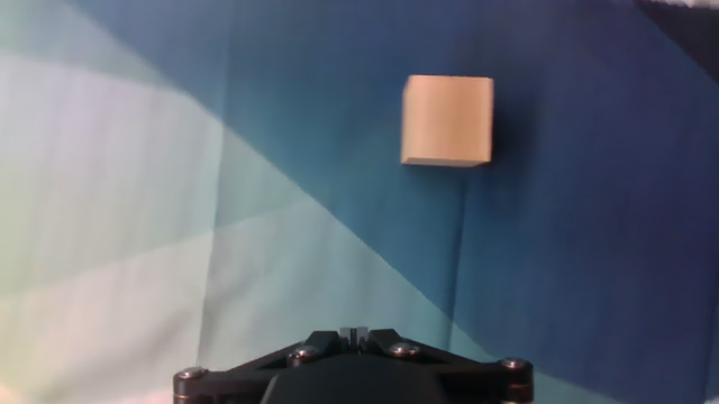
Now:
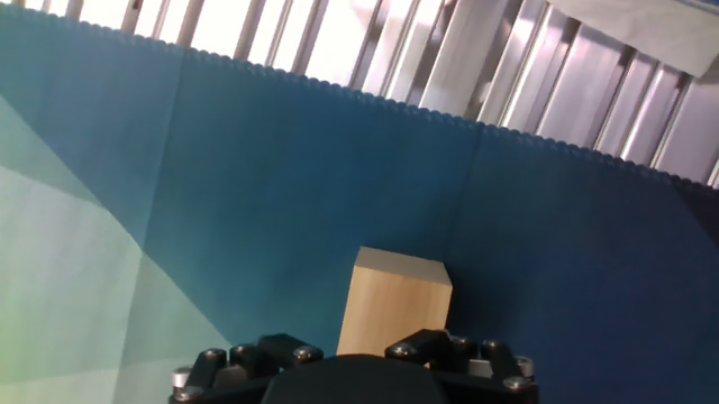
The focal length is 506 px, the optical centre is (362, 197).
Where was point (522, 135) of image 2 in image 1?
out of view
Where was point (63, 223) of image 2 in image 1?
[151, 112]
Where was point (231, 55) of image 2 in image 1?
out of view
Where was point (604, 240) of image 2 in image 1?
[596, 57]
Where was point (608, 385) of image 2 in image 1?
[623, 174]
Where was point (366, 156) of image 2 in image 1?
[398, 18]
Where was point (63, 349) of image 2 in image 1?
[160, 223]
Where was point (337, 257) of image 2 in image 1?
[386, 105]
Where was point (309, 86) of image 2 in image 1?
out of view
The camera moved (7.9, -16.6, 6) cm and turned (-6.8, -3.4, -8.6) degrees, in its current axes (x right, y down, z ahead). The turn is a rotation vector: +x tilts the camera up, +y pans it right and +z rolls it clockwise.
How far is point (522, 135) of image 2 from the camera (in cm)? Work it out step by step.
Same point in image 1: out of view, so can't triangulate
Depth by eye: about 34.4 cm
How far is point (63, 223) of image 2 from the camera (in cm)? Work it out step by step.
Same point in image 1: (151, 112)
Lens distortion: small
Without the rotation = (151, 112) rotated by (6.8, 3.4, 8.6) degrees = (199, 22)
Shift in y = 22 - 223 = -201 px
Pixels from centre = 22 - 197 = -175 px
Depth = (focal length * move down - pixels from centre * move ahead) / shift = (506 * (-16.6) - (-175) * 6) / (-201) = (-8399.6 - (-1050)) / (-201) = -7349.6 / (-201) = 36.6 cm
